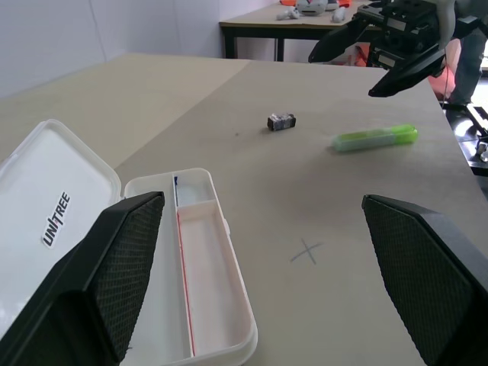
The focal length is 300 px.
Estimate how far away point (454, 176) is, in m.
0.312
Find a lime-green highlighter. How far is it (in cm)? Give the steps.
Location: (376, 137)
Opposite edges: (331, 144), (417, 132)
Size in pixels = √((417 - 331)² + (144 - 132)²) = 87 px
Real size ≈ 11.2 cm
Distance = focal length × real size / size in pixels = 300 × 11.2 / 87 = 38.6 cm
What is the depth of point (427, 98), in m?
0.505
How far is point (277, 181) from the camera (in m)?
0.312
